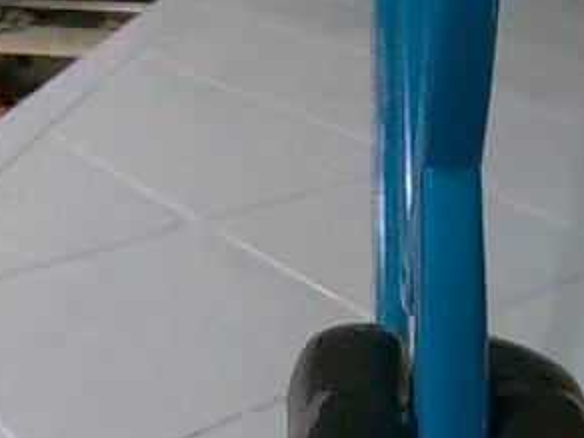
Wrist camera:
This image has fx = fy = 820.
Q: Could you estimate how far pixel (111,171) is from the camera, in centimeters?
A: 36.5
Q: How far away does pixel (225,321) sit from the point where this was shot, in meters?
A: 0.261
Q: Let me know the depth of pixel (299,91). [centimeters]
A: 47.4
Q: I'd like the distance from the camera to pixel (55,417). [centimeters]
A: 21.8
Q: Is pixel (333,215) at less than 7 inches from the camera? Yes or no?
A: no
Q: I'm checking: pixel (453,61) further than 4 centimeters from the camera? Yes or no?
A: yes
